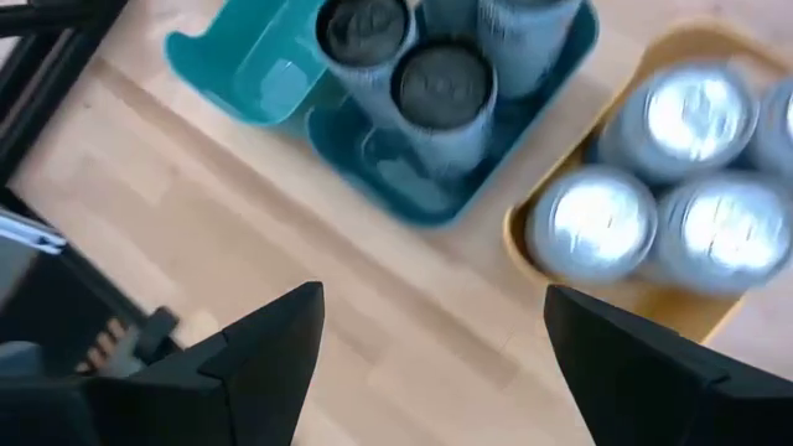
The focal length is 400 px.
Of the gripper's left or right sides in the wrist camera view, which one lacks the shiny silver-blue soda can near column 522, row 25? Left.
Suppose a robot must pull the silver can near column 592, row 218, not push it, so it ends up further off-centre in the image. Which side of the silver can near column 592, row 218 should the gripper hold, left or right? Right.
Does the shiny silver-blue soda can near column 522, row 25 fall inside the left half of the frame? No.
